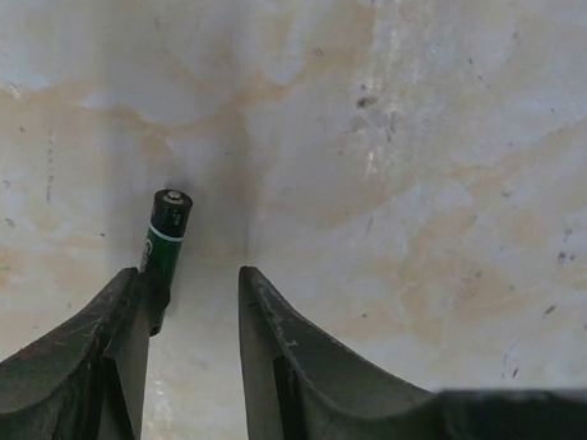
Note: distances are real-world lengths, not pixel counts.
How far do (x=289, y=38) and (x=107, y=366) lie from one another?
0.279ft

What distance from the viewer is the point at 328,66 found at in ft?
0.441

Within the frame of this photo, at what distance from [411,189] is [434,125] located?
1.8cm

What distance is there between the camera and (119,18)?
4.85 inches

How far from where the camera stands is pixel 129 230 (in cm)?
14.8

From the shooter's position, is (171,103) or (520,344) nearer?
(171,103)

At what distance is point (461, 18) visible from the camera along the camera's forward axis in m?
0.133

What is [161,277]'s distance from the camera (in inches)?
5.82

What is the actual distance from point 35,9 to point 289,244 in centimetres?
8.8

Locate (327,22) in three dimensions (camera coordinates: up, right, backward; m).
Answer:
(0.046, 0.007, -0.130)

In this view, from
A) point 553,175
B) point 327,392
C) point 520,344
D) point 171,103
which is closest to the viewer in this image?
point 327,392

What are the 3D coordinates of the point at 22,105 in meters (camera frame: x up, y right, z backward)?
(0.029, -0.068, -0.129)

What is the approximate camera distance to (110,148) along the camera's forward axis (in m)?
0.137

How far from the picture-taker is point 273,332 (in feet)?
0.318

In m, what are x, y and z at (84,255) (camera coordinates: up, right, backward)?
(-0.010, -0.059, -0.150)

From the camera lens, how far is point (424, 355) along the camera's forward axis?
177 millimetres

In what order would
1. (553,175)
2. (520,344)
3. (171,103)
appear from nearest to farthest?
1. (171,103)
2. (553,175)
3. (520,344)

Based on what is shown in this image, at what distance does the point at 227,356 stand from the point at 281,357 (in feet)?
0.290

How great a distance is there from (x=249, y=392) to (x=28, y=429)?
0.077 meters

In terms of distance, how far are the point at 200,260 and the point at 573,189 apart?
100mm

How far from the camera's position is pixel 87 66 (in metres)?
0.127

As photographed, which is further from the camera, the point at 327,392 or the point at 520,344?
the point at 520,344
